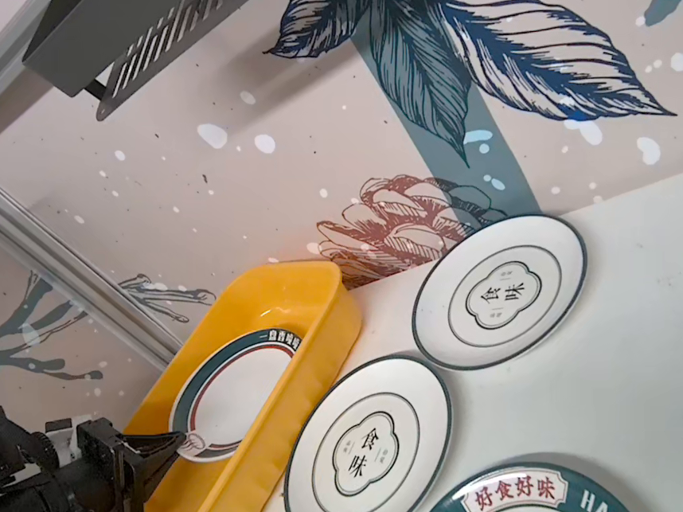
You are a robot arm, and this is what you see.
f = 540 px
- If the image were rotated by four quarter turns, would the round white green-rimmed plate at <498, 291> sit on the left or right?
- right
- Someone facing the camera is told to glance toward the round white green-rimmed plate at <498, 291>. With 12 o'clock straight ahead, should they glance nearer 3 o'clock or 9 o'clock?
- 9 o'clock
